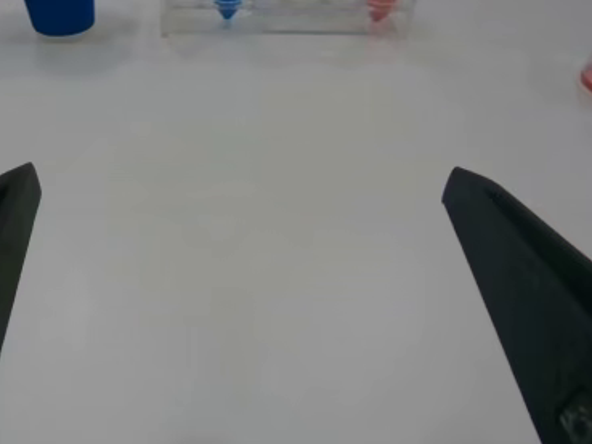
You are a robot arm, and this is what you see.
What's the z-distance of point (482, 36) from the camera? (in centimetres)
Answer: 54.1 centimetres
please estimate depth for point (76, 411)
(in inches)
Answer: 8.5 inches
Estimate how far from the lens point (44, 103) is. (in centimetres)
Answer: 37.7 centimetres
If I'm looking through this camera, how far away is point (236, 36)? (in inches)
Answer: 19.2 inches
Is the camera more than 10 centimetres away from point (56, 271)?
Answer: yep
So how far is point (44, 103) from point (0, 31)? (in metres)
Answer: 0.143 metres
